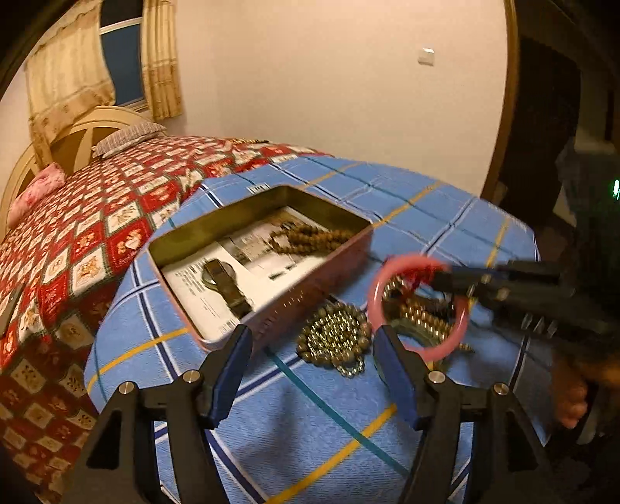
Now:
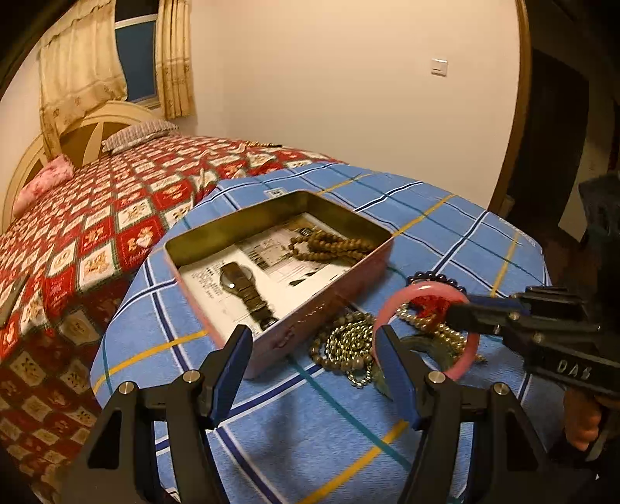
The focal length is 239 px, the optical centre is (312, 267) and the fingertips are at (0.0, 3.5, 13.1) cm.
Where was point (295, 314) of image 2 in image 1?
[270, 306]
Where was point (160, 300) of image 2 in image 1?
[146, 300]
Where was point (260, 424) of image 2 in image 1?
[239, 418]
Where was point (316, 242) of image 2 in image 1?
[296, 235]
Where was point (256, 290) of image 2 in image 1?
[236, 285]
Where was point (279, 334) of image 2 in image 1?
[254, 327]
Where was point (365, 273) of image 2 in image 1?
[343, 263]
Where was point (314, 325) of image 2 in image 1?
[291, 317]
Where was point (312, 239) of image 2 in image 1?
[291, 232]
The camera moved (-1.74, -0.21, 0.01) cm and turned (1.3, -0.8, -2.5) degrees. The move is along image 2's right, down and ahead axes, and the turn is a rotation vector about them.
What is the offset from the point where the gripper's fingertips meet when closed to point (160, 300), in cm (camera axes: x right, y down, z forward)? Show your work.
Match in image 1: (146, 300)
Lens distortion: too large to triangulate
Estimated depth ~ 20.4 cm
Right of the camera ~ -15.3 cm
Down from the camera ~ 3.3 cm
Offset = (right, down, depth) - fingertips = (-15.3, 3.3, 20.4) - (0.0, 3.5, 13.1) = (-15.3, -0.2, 7.3) cm
Is that point where the fingertips would close? no
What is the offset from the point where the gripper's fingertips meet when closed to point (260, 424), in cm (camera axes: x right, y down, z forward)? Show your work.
Match in image 1: (239, 418)
Lens distortion: too large to triangulate
Estimated depth ~ 13.1 cm
Right of the camera ~ -3.4 cm
Down from the camera ~ 10.4 cm
Offset = (right, down, depth) - fingertips = (-3.4, 10.4, 13.1) - (0.0, 3.5, 13.1) = (-3.4, 6.9, 0.0) cm
Is that point where the fingertips would close? no
